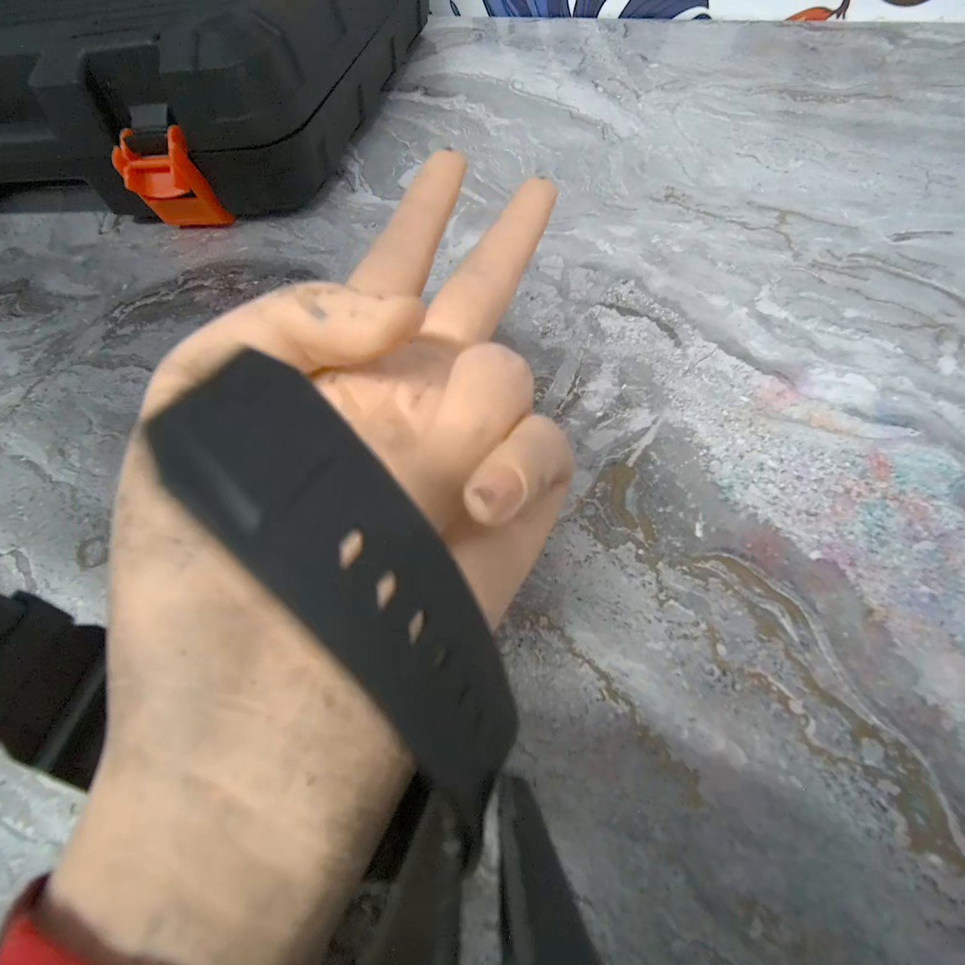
the black tool case at x=82, y=87 forward offset from the gripper tips along the gripper's axis: 9.9 inches
end effector lateral offset to the black tool case at x=82, y=87: left by 7.6 inches
fingers-to-black tool case at x=82, y=87 vertical offset, tool frame: up by 5.1 inches
